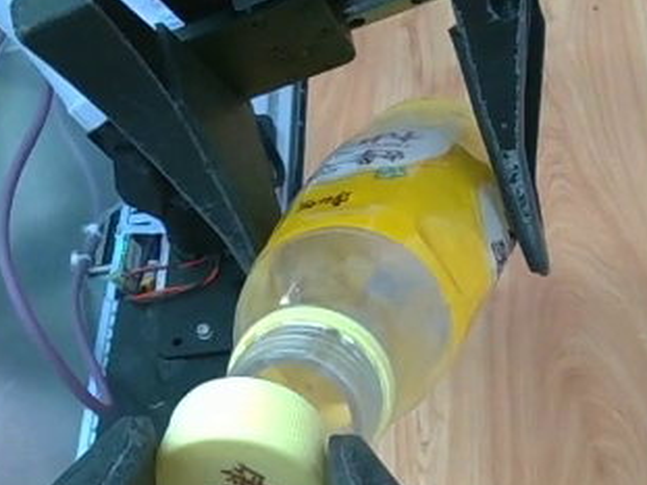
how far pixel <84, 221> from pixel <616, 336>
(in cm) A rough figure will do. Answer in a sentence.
Pixel <84, 221> and pixel <616, 336> are 39 cm apart.
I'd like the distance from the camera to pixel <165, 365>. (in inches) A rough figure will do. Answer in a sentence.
In this image, the depth of pixel <165, 365> is roughly 22 in.
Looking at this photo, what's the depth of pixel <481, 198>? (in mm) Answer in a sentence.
Relative to the camera, pixel <481, 198> sits at a depth of 230 mm.
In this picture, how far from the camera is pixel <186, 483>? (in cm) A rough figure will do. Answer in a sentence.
The estimated depth of pixel <186, 483> from the camera is 14 cm.
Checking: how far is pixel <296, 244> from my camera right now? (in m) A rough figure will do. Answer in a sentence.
The camera sees pixel <296, 244> at a depth of 0.19 m.
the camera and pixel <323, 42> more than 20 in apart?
no
